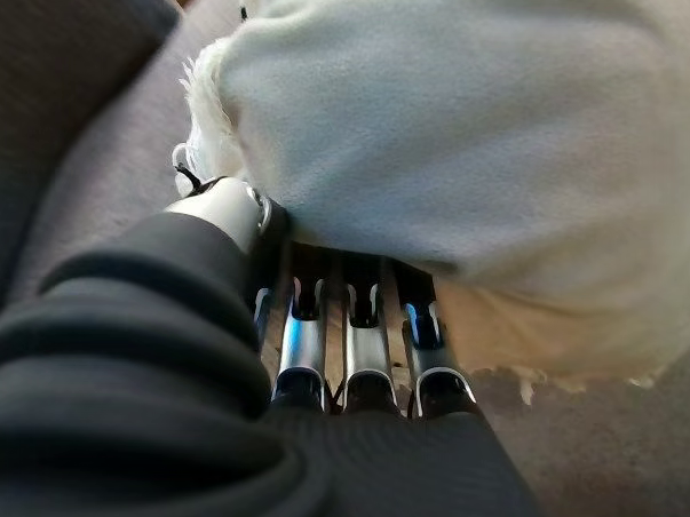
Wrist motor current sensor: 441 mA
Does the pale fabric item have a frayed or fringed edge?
Yes, it does.
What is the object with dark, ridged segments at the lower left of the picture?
It is the thumb of the robotic hand.
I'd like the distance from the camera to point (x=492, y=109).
7.9 centimetres
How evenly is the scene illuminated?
The illumination is uneven, with the upper left corner noticeably darker than the pale fabric.
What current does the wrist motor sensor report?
The wrist motor sensor reports a current of 441 mA.
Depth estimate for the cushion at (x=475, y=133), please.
8.1 centimetres
